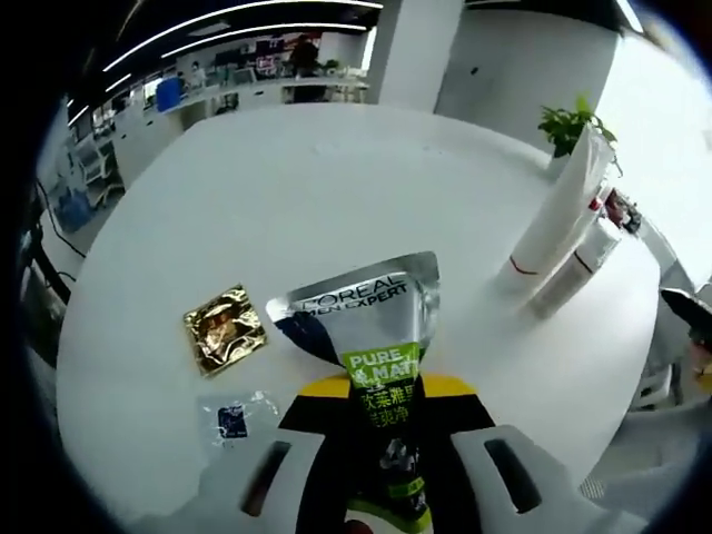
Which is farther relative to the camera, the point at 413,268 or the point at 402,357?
the point at 413,268

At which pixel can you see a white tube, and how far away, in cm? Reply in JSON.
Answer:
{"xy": [556, 217], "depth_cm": 15.2}

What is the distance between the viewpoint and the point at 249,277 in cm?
18.6

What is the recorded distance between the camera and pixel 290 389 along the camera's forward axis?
0.136 metres

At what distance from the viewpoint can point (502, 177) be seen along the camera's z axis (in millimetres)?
471

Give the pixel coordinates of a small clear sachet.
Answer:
[236,417]

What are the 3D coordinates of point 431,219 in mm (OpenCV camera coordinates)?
(64, -67, 283)

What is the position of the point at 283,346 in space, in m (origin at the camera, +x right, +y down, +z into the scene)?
(-0.069, 0.052, 0.155)

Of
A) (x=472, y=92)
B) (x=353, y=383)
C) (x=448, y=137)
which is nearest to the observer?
(x=353, y=383)

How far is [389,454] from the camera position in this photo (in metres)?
0.084

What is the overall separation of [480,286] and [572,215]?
117 mm

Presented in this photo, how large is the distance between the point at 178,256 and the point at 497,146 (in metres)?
0.984

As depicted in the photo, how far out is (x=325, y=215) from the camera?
0.836 ft

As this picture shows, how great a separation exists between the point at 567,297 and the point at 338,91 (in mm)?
3392

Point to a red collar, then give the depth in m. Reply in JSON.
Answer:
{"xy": [581, 261], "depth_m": 0.151}

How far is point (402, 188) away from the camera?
323mm

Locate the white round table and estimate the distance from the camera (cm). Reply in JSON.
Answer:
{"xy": [334, 189], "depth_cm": 29.4}

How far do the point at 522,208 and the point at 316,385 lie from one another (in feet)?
1.475

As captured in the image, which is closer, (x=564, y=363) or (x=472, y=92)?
(x=564, y=363)

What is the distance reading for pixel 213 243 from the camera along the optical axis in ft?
0.662

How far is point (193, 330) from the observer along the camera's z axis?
0.142 m

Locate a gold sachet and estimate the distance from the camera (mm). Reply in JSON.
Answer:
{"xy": [225, 328], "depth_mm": 151}
